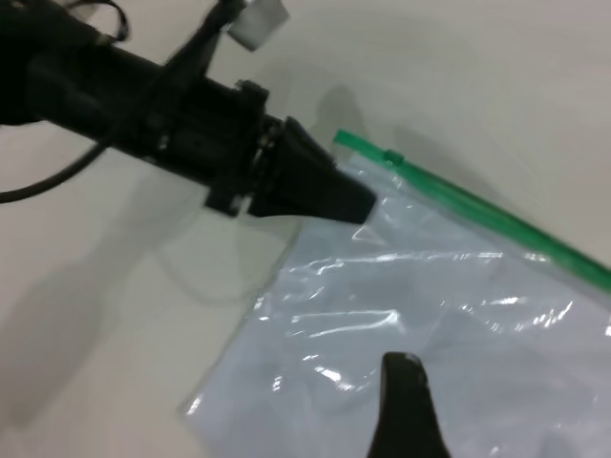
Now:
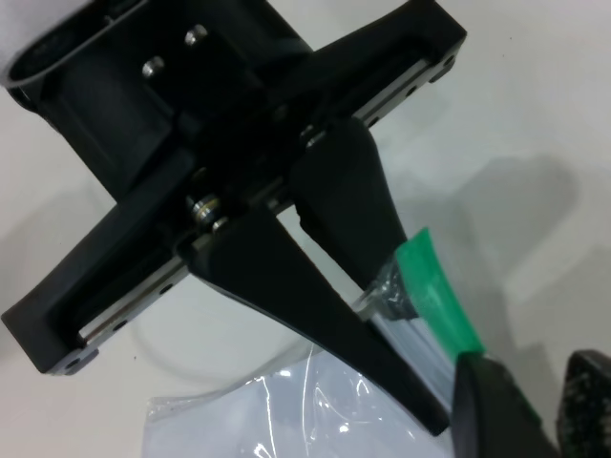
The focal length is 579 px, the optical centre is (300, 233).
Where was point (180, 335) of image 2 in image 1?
[207, 358]
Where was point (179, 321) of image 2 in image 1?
[202, 349]
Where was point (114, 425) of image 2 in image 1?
[175, 436]
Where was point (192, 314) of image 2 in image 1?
[211, 341]
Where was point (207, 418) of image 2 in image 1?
[248, 403]
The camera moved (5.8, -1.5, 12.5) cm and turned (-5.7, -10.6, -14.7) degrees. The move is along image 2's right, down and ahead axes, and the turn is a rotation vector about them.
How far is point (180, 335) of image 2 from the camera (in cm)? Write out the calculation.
Same point in image 1: (207, 358)
Lens distortion: small
With the camera's turn undone = (207, 358) rotated by (5.7, 10.6, 14.7) degrees = (294, 284)
Shift in x = 294 - 180 = 114 px
Pixels from centre = 294 - 300 = -6 px
Depth = (focal length * move right - pixels from centre * move ahead) / shift = (579 * 5.8 - (-6) * 12.5) / 114 = (3358.2 - (-75)) / 114 = 3433.2 / 114 = 30.1 cm
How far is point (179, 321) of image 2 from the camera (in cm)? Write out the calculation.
Same point in image 1: (202, 349)
Lens distortion: small
With the camera's turn undone = (202, 349) rotated by (5.7, 10.6, 14.7) degrees = (291, 275)
Shift in x = 291 - 179 = 112 px
Pixels from centre = 291 - 300 = -9 px
Depth = (focal length * move right - pixels from centre * move ahead) / shift = (579 * 5.8 - (-9) * 12.5) / 112 = (3358.2 - (-112.5)) / 112 = 3470.7 / 112 = 31.0 cm
